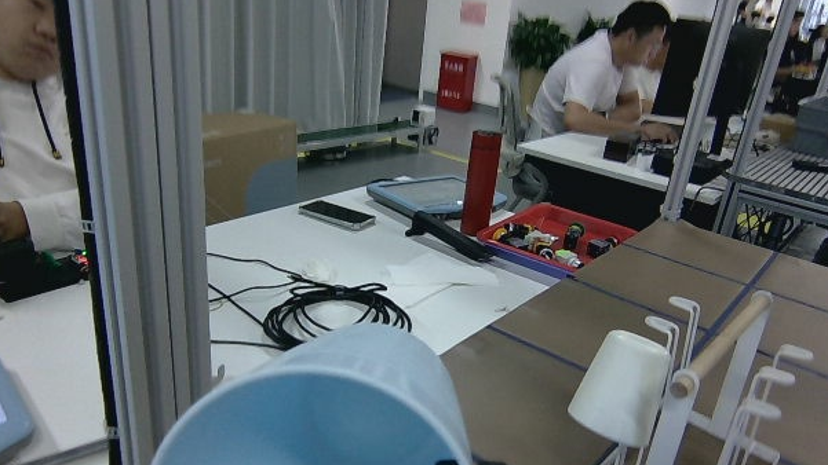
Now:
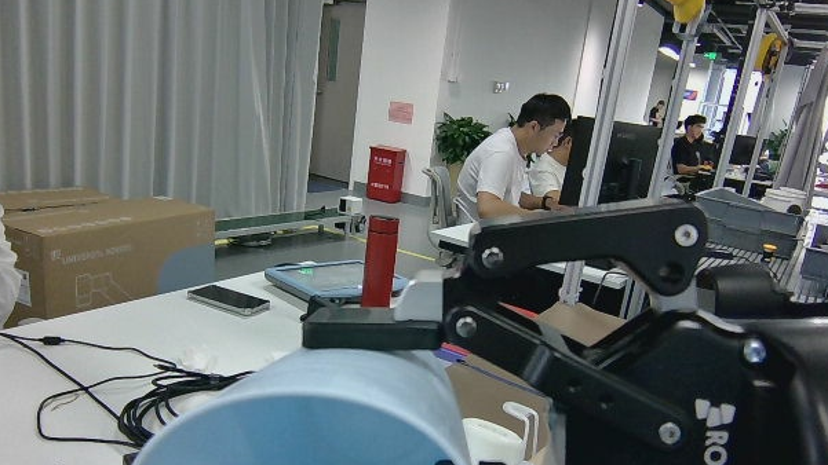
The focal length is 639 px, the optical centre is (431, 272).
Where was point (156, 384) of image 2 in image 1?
[292, 293]
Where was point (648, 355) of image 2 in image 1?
moved
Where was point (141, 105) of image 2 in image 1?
[219, 16]
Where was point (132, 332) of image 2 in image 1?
[257, 245]
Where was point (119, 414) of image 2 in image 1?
[262, 321]
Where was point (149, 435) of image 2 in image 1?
[293, 339]
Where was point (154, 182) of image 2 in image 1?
[235, 95]
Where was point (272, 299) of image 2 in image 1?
[376, 214]
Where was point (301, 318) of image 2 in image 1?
[406, 234]
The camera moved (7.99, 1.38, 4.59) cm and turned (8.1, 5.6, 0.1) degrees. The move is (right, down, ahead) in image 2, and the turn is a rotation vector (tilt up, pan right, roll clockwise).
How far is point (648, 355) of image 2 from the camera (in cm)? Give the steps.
In image 1: it moved, so can't triangulate
Estimated depth: about 16.8 cm
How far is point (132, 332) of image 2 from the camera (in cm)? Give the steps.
In image 1: (257, 245)
Lens distortion: small
Without the rotation = (257, 245) rotated by (-8.1, -5.6, -0.1) degrees = (187, 337)
Parallax in x = 187 - 132 = 55 px
Pixels from centre = 187 - 431 = -244 px
Depth = (focal length * move right - pixels from centre * move ahead) / parallax = (639 * 7.99 - (-244) * 4.59) / 55 = (5105.61 - (-1119.96)) / 55 = 6225.57 / 55 = 113.2 cm
